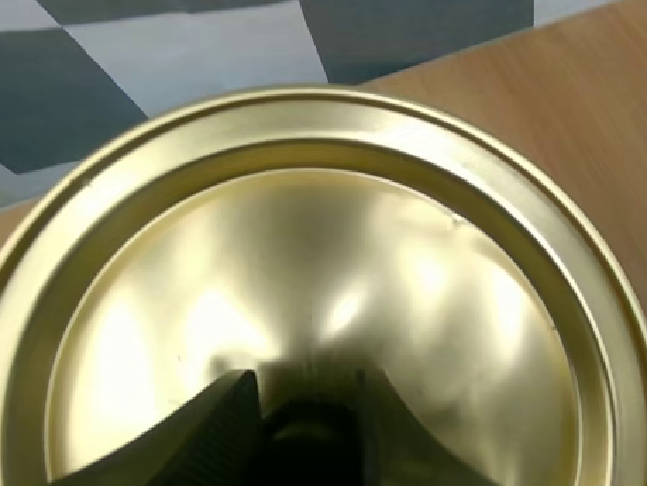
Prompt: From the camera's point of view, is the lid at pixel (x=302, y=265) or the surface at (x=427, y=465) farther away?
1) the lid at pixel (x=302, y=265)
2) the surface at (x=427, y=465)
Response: 1)

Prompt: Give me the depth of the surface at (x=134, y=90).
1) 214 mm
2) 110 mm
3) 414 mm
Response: 3)

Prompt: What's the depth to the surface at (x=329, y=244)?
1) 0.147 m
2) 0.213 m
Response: 1)

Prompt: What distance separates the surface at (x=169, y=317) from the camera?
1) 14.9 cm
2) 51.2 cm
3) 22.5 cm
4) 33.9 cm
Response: 1)

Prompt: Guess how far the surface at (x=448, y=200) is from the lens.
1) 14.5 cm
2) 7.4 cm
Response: 1)

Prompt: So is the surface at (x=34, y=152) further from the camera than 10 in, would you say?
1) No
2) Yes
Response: 2)

